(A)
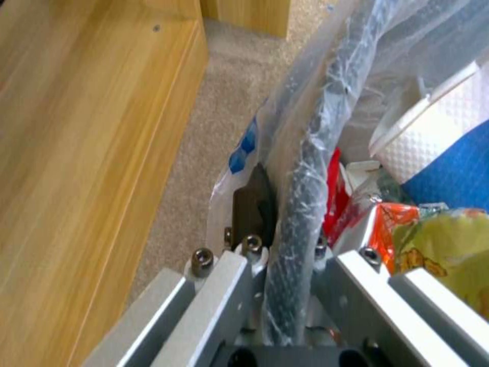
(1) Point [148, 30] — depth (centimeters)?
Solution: 45 cm
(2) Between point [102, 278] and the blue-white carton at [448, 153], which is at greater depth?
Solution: point [102, 278]
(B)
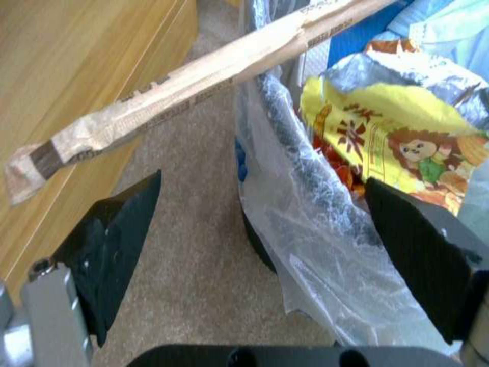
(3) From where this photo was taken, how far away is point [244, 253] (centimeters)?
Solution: 35 cm
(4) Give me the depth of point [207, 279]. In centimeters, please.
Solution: 34 cm
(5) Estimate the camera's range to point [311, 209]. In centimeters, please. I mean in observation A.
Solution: 9 cm
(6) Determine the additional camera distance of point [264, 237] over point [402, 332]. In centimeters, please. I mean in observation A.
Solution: 5 cm
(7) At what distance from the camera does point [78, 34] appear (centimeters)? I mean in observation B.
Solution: 32 cm
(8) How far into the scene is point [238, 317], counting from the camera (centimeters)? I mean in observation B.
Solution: 33 cm
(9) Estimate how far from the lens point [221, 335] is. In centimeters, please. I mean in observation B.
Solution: 32 cm
